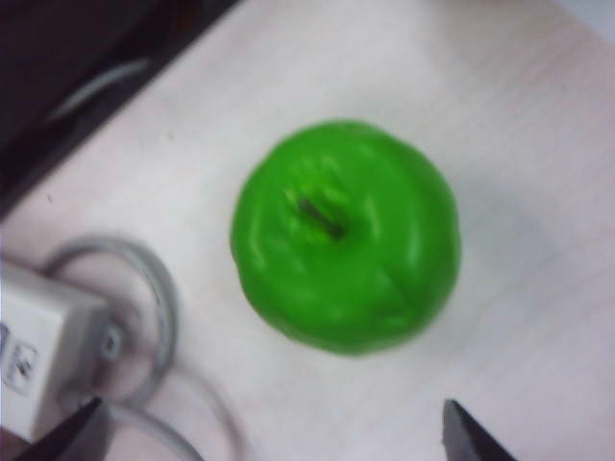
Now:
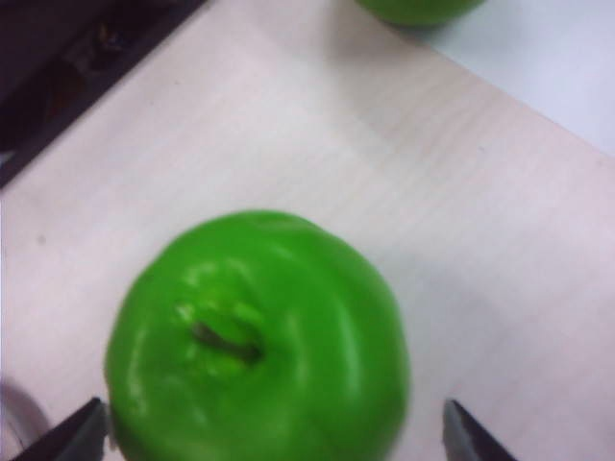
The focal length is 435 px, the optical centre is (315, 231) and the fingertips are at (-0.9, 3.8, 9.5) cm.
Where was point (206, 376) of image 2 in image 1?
[305, 243]
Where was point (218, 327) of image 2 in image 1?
[316, 204]
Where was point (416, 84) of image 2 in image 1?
[510, 22]
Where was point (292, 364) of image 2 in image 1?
[369, 231]
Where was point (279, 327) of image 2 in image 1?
[359, 210]
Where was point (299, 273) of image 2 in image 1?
[377, 166]
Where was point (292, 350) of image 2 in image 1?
[369, 222]
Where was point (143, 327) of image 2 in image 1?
[259, 205]
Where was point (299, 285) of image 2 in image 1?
[377, 178]
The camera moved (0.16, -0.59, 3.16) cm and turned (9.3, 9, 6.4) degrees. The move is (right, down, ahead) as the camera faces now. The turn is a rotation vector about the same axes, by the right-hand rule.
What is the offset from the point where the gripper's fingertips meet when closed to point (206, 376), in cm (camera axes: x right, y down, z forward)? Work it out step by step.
In image 1: (305, 243)
Lens distortion: small
With the camera's turn undone = (305, 243) rotated by (-9.3, -9, -6.4) degrees = (240, 320)
Parallax in y = 320 − 376 = -56 px
Pixels from centre = 320 − 231 = 89 px
Depth = (focal length × move down − pixels from centre × move ahead) / parallax = (435 × (-0.59) − 89 × 3.16) / (-56) = (-256.65 − 281.24) / (-56) = -537.89 / (-56) = 9.6 cm
Right of the camera = (x − centre x) × depth / focal length = (206 − 315) × 9.6 / 435 = -2.4 cm
Down from the camera = (y − centre y) × depth / focal length = (376 − 231) × 9.6 / 435 = 3.2 cm
Offset = (right, down, depth) − fingertips = (-2.4, 3.2, 9.6) − (-0.9, 3.8, 9.5) = (-1.5, -0.6, 0.1) cm
Would closing now pinch that exact spot? yes
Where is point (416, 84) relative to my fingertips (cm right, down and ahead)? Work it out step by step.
In image 1: (510, 22)
Lens distortion: small, but there's too little parallax to triangulate reliably
Depth by eye ≈ 17.8 cm
Right of the camera = (x − centre x) × depth / focal length = (416 − 315) × 17.8 / 435 = 4.1 cm
Down from the camera = (y − centre y) × depth / focal length = (84 − 231) × 17.8 / 435 = -6.0 cm
Offset = (right, down, depth) − fingertips = (4.1, -6.0, 17.8) − (-0.9, 3.8, 9.5) = (5.0, -9.8, 8.3) cm
Would closing now pinch that exact spot? no
